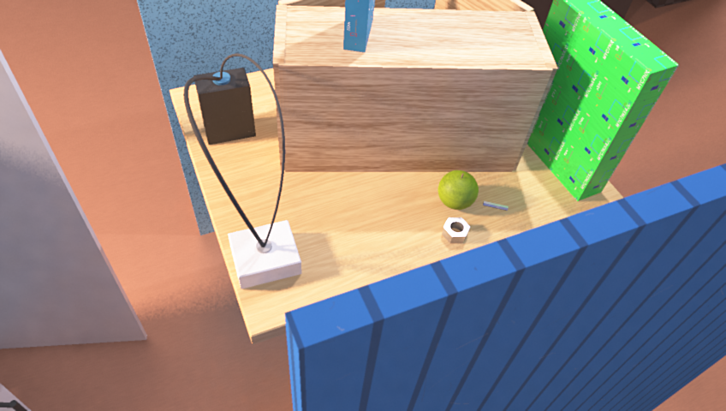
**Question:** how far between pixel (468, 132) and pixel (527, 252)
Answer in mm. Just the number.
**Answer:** 698

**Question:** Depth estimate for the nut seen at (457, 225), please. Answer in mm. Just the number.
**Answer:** 970

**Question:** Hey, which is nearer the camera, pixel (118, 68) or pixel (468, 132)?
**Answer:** pixel (468, 132)

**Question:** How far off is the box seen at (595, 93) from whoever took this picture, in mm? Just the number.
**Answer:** 913

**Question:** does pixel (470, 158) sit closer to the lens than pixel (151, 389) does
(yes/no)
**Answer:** yes

